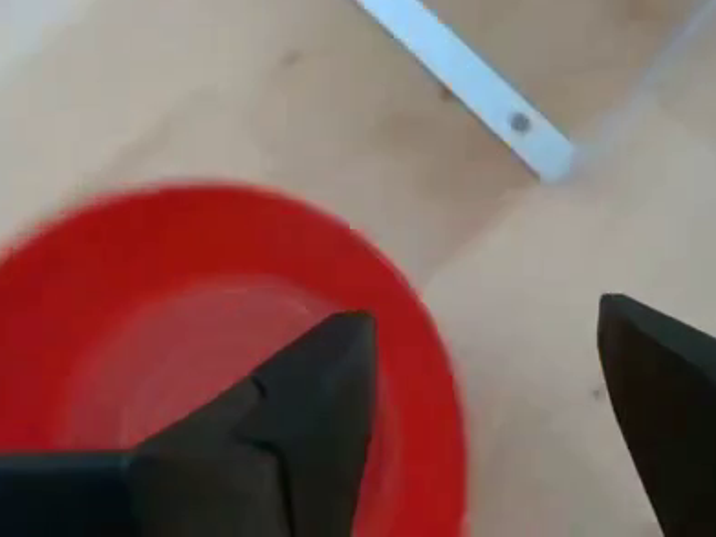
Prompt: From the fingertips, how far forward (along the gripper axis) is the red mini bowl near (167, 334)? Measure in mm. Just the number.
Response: 37

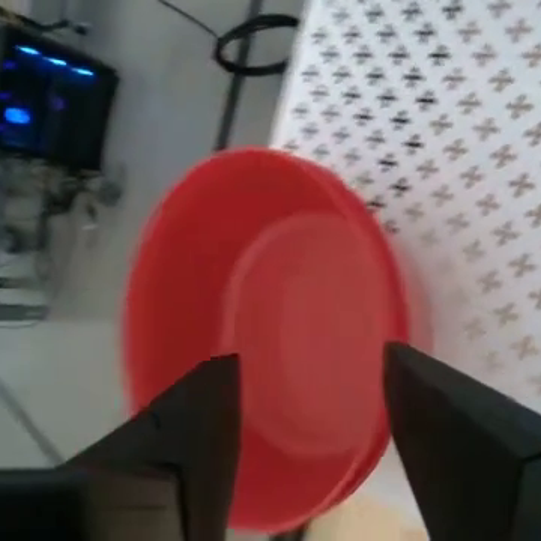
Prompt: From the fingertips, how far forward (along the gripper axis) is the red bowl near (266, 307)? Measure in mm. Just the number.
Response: 81

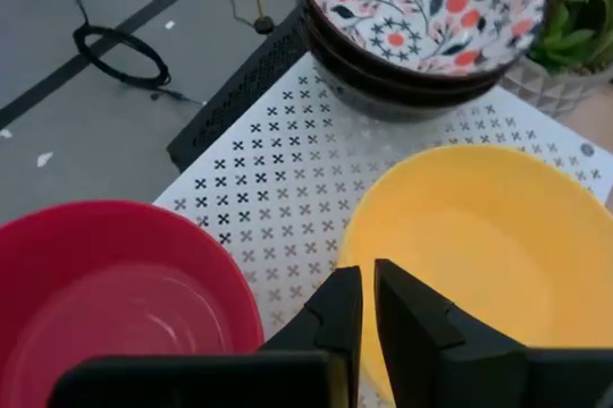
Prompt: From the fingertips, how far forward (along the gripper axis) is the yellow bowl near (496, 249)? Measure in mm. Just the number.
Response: 60

